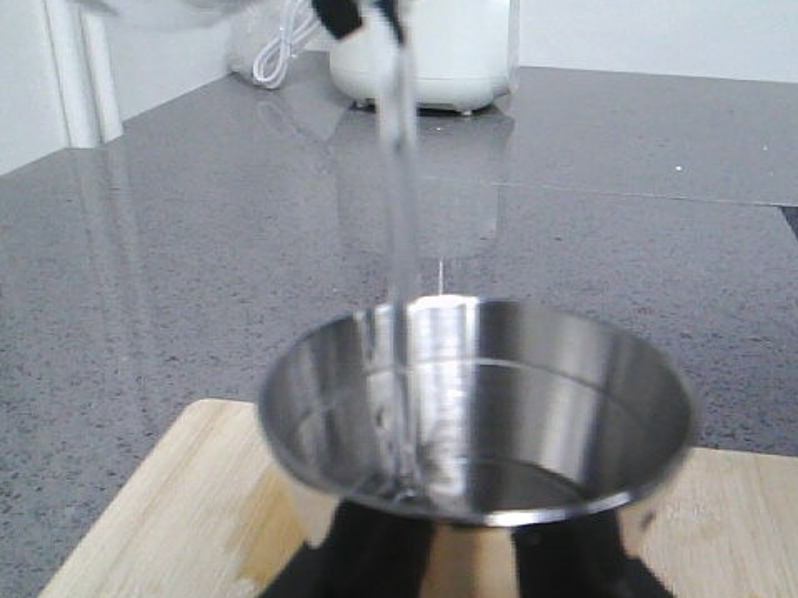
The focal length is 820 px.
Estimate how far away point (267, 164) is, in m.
0.731
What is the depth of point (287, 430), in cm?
9.3
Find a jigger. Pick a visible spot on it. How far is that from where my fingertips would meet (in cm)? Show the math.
Where the fingertips would meet: at (464, 576), depth: about 11.6 cm
Jigger: at (468, 580), depth: about 7.5 cm
Ahead = object depth - fingertip depth = 7.5 - 11.6 = -4.1 cm
Right of the fingertips: about 0.1 cm
Down from the fingertips: about -1.1 cm
Straight-line distance = sqrt(ahead^2 + right^2 + down^2) = sqrt((-4.1)^2 + 0.1^2 + (-1.1)^2) = 4.2 cm
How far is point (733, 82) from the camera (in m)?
1.173
